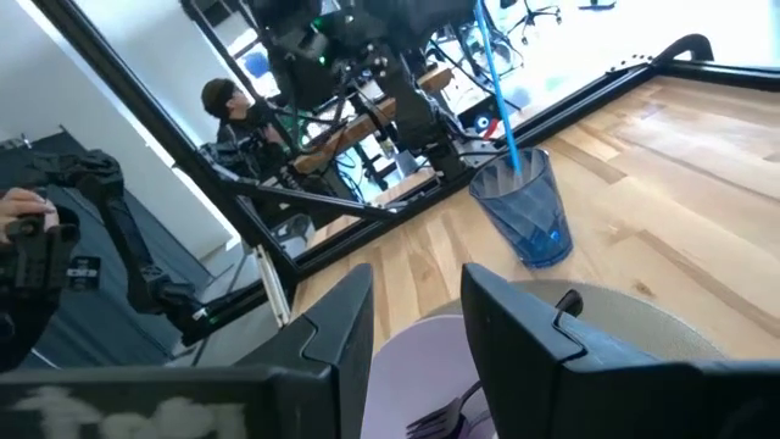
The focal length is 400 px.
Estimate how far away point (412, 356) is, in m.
0.368
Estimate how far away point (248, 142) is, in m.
1.879
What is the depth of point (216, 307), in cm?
82.2
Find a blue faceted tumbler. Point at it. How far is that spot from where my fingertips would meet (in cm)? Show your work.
Where the fingertips would meet: at (426, 285), depth ≈ 10.9 cm
Blue faceted tumbler: at (518, 199), depth ≈ 39.4 cm
Forward = object depth - fingertip depth = 39.4 - 10.9 = 28.5 cm
Right of the fingertips ≈ 11.9 cm
Down from the fingertips ≈ -3.6 cm
Straight-line distance = sqrt(forward^2 + right^2 + down^2) = sqrt(28.5^2 + 11.9^2 + (-3.6)^2) = 31.1 cm
